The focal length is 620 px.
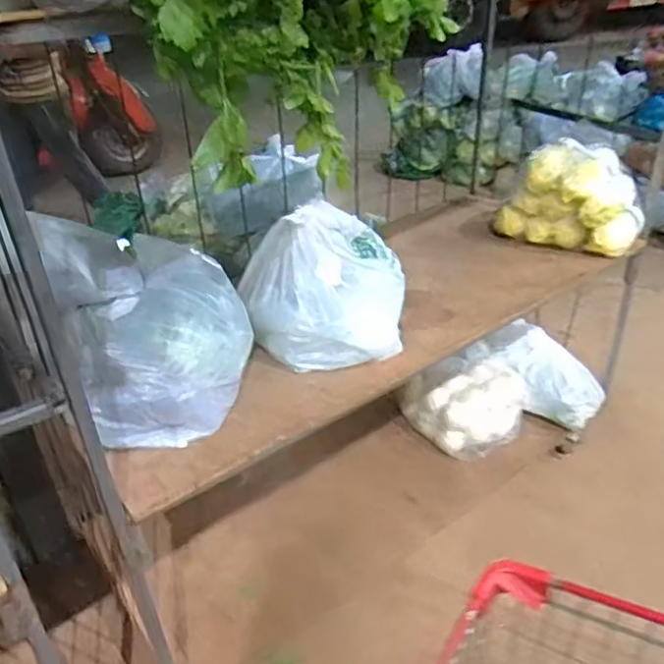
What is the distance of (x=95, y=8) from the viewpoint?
23.83 inches

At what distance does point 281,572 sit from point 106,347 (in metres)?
0.811

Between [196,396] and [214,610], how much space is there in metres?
0.635

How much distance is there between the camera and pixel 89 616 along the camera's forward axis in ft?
5.205

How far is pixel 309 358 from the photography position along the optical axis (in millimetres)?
1209

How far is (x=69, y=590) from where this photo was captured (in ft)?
5.174

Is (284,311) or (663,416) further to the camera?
(663,416)

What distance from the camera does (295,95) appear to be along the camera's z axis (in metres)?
0.623

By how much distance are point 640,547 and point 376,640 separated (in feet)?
3.083

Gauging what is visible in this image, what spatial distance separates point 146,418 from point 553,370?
1.339m

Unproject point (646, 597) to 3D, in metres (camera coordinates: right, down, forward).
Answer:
(0.937, 0.791, 1.853)

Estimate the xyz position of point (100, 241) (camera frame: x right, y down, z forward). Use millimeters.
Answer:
(-428, -168, 1153)

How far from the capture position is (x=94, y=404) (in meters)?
0.997

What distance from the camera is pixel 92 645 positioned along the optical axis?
1529 mm

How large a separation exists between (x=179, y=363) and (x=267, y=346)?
10.04 inches

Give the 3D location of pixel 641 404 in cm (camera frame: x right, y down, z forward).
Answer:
(104.5, 24.3, 210.0)

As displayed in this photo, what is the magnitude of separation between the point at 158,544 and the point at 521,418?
43.07 inches

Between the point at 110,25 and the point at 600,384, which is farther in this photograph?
the point at 600,384

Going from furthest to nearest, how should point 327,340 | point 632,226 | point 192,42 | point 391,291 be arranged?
1. point 632,226
2. point 391,291
3. point 327,340
4. point 192,42

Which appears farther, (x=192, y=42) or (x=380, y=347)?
(x=380, y=347)

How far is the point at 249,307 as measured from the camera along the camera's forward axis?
128.2cm

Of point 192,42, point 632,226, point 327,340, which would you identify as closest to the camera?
point 192,42

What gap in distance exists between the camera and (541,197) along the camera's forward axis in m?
1.665
